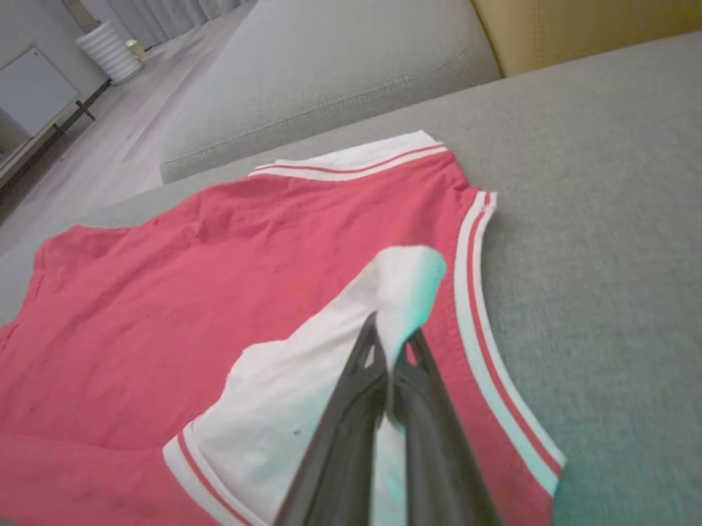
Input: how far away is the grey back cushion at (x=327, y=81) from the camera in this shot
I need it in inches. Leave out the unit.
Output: 20.7
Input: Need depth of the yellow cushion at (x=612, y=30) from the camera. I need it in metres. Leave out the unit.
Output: 0.360
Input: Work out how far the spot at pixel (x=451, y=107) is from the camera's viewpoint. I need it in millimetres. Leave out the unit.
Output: 318
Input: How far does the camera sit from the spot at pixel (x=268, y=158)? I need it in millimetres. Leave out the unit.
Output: 385
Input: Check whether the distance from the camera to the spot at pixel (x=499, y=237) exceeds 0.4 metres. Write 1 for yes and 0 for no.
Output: 0
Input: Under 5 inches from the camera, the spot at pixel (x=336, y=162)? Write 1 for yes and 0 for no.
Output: 0
